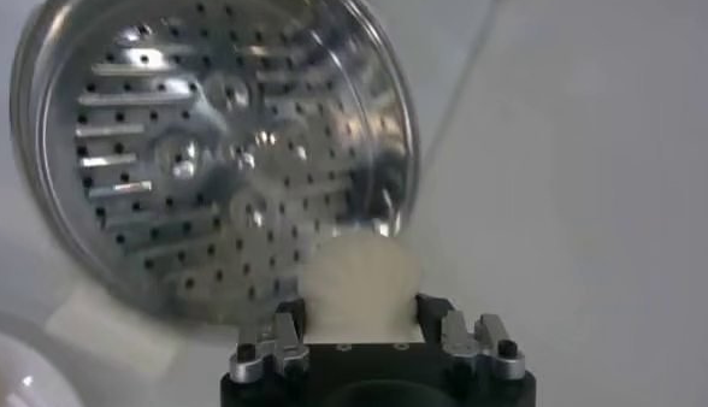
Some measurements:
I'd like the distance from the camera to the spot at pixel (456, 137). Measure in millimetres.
Approx. 629mm.
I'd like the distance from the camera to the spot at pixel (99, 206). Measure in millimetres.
Approx. 305mm.
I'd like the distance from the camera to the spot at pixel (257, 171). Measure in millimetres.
Approx. 375mm.
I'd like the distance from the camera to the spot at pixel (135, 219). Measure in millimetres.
Approx. 321mm.
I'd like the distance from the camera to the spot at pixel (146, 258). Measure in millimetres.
Approx. 324mm.
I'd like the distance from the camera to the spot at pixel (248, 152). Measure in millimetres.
Approx. 371mm.
